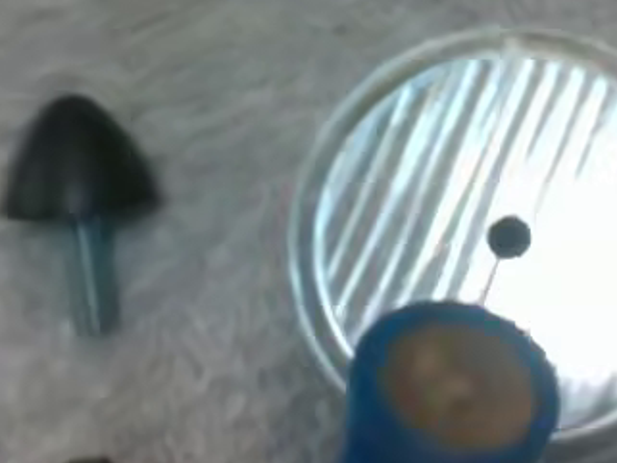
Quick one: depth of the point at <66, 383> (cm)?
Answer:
15.6
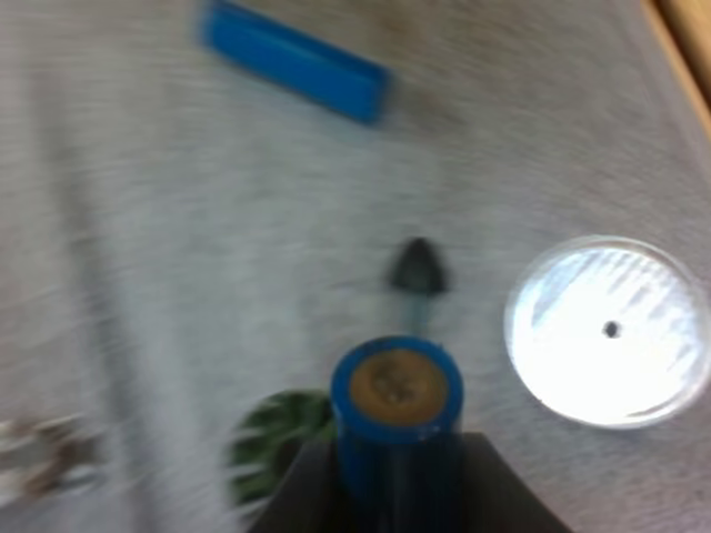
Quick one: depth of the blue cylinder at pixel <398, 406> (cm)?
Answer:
7.6
